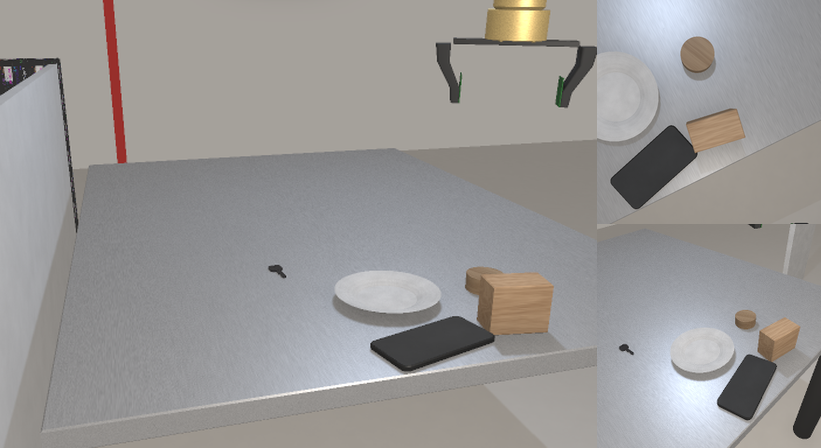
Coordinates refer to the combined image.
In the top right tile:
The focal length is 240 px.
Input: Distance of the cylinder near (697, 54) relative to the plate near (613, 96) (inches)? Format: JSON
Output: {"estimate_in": 6.4}
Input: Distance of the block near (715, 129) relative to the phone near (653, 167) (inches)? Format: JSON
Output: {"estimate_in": 5.4}
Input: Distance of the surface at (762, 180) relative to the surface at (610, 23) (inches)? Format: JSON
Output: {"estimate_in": 40.2}
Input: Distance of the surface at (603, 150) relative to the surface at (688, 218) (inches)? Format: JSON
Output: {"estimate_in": 35.0}
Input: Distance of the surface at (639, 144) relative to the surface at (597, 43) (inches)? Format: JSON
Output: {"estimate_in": 7.6}
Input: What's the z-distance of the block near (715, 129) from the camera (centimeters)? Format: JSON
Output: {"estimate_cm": 35.7}
